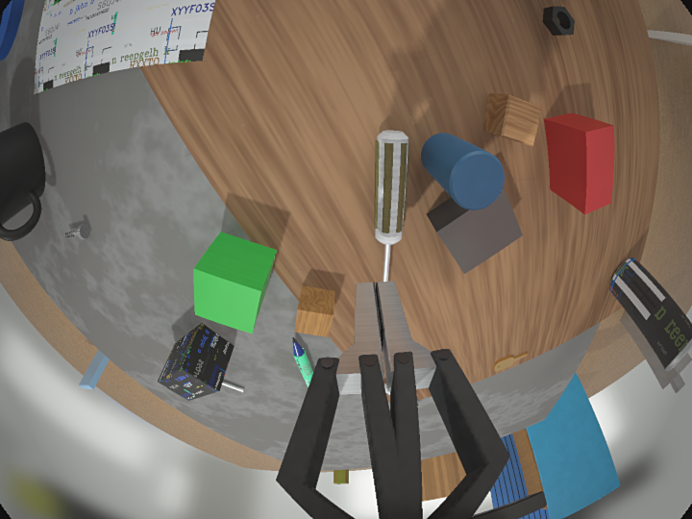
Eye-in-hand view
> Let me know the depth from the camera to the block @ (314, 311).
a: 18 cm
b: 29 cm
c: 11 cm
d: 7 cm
a
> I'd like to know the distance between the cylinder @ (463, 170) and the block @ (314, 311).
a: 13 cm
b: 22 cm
a
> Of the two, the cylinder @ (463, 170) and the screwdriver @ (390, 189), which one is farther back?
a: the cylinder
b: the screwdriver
b
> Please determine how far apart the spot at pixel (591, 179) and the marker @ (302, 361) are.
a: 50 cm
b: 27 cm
b
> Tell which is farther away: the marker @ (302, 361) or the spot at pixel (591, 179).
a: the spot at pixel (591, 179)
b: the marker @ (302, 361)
b
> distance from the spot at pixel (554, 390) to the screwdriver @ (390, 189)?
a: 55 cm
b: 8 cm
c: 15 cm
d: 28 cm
a
